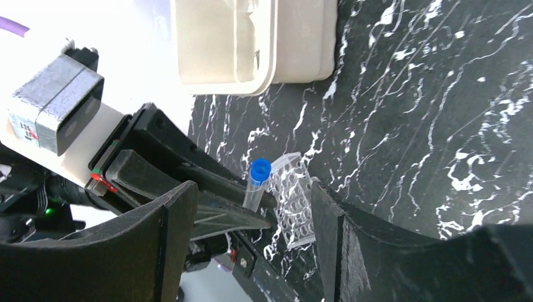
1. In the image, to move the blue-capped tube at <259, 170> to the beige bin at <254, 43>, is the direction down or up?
up
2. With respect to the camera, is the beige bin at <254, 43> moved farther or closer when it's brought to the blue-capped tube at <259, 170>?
closer
